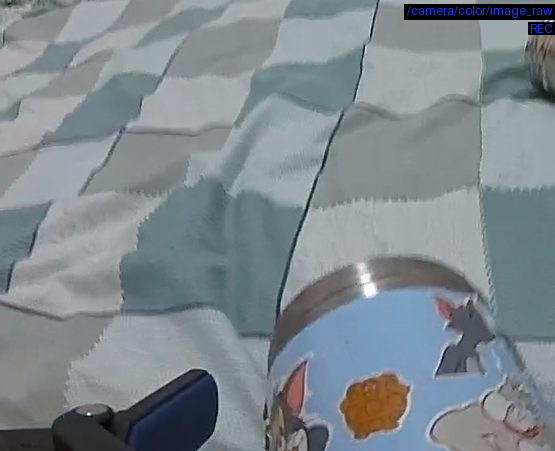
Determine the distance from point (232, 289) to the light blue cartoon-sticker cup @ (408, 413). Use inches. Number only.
6.2
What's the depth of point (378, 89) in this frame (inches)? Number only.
16.1
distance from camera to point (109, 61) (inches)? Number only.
24.2
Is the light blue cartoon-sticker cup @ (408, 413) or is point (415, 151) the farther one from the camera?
point (415, 151)
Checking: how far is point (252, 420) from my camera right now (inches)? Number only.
8.3
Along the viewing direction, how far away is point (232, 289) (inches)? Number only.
10.5
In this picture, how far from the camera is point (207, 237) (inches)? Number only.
11.8
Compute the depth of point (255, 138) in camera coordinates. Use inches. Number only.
14.8
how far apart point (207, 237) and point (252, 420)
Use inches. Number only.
4.5
